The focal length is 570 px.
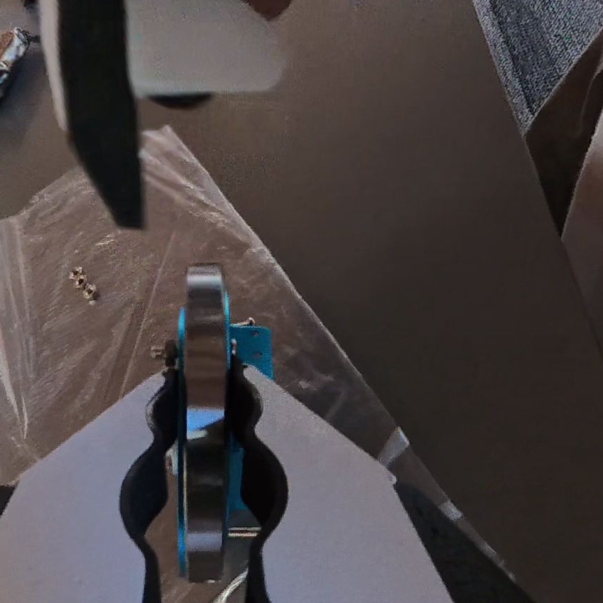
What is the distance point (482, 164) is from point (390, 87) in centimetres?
6.8

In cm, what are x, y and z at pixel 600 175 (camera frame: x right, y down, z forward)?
(10.1, -3.9, 23.3)

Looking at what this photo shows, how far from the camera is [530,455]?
0.188 meters

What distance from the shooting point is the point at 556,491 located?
7.05 inches

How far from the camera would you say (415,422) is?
202 mm

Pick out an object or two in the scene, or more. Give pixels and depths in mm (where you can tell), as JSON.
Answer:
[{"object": "blue disc", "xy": [204, 426], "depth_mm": 126}, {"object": "clear plastic sheet", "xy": [40, 308]}, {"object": "desk", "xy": [379, 204], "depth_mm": 265}]

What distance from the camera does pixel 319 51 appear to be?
33.6 cm

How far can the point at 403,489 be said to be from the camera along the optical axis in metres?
0.094

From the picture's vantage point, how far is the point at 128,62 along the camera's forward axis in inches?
5.19

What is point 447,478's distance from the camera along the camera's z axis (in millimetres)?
188

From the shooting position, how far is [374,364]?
220 millimetres

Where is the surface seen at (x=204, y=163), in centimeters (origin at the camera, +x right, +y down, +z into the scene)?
(-5.3, -6.7, 31.3)
